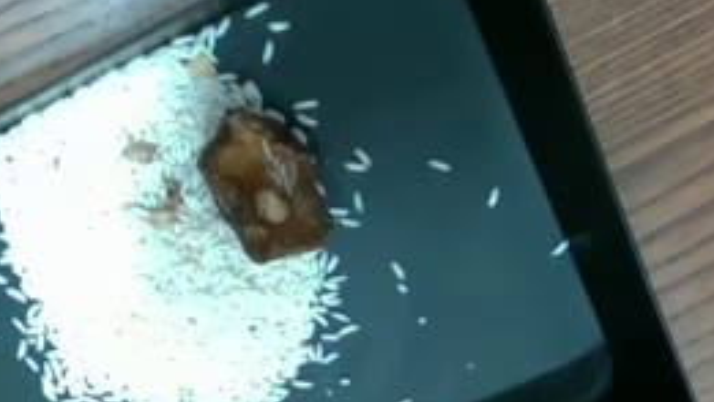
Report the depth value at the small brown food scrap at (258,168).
9.6 in
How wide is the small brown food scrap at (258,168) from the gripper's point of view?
1.1 in
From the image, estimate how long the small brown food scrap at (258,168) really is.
1.7 in
